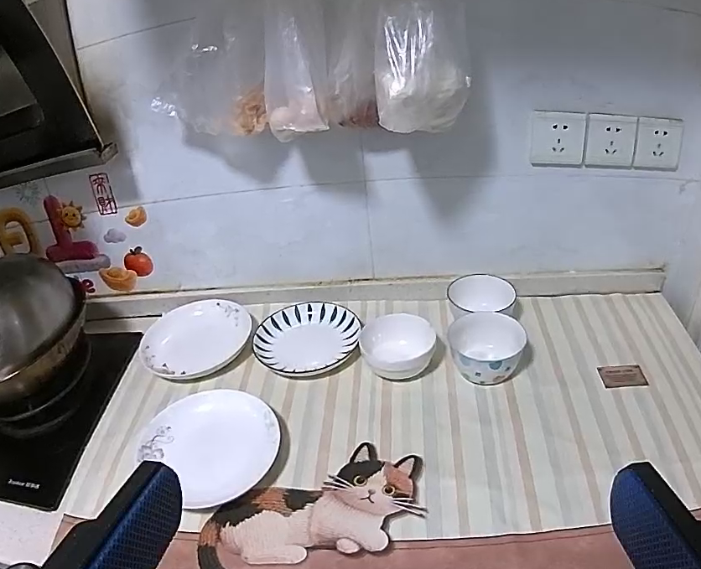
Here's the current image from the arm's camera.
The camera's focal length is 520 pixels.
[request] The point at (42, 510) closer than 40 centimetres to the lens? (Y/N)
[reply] N.
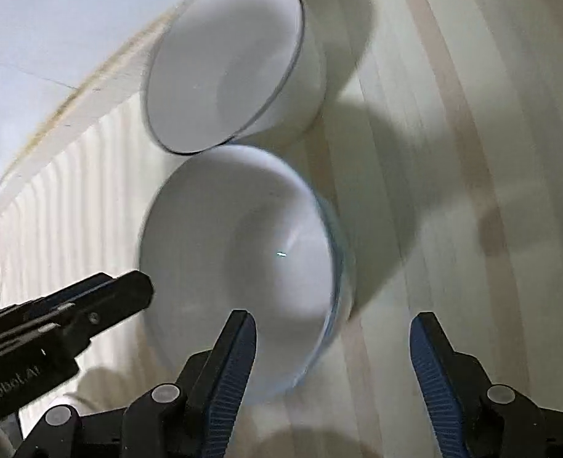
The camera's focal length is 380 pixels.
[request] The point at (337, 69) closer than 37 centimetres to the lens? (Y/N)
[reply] Y.
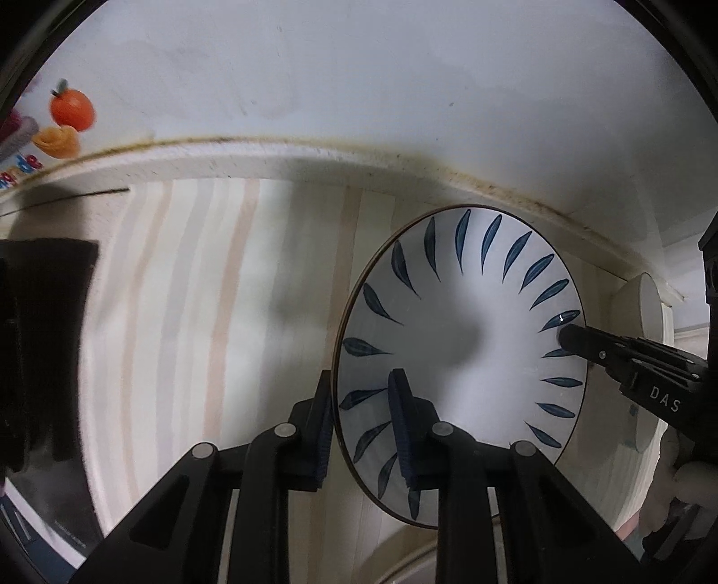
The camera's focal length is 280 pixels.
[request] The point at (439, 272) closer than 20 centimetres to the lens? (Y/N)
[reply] Y.
